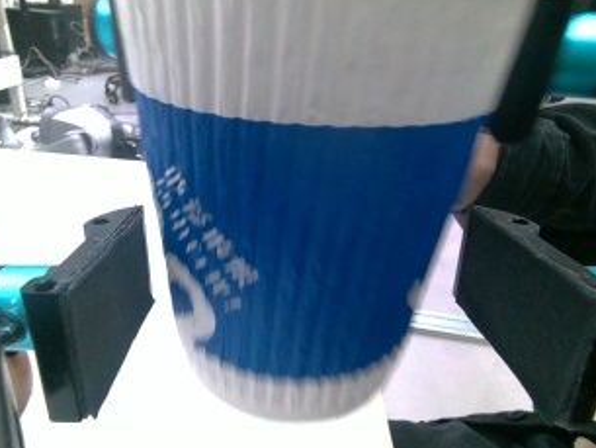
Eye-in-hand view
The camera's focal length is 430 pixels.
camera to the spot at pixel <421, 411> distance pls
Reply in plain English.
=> From the lens, the spot at pixel <421, 411> is about 109.7 cm away.
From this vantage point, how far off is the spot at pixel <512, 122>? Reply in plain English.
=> Relative to the camera, the spot at pixel <512, 122> sits at a depth of 6.2 cm.
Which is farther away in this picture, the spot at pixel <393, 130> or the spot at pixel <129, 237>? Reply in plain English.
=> Of the spot at pixel <393, 130> and the spot at pixel <129, 237>, the more remote from the camera is the spot at pixel <129, 237>.
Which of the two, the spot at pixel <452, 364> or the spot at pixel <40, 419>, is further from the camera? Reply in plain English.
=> Comparing how far the spot at pixel <452, 364> and the spot at pixel <40, 419> are from the camera, the farther is the spot at pixel <452, 364>.
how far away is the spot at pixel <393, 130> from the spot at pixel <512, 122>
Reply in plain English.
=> The actual distance between the spot at pixel <512, 122> and the spot at pixel <393, 130> is close to 2.3 cm.
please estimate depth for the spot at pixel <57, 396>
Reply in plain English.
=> Along the camera's viewing axis, the spot at pixel <57, 396> is 7.9 cm out.
